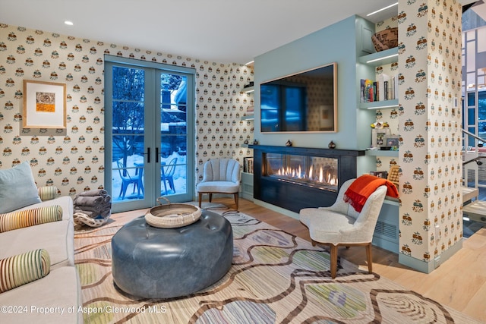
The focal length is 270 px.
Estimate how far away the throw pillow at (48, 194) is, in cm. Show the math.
Edge pixels: (38, 193), (58, 193)
Actual size ≈ 24.2 cm
Size in pixels = 58 - 38 = 20 px
Distance = focal length * actual size / size in pixels = 270 * 24.2 / 20 = 326.7 cm
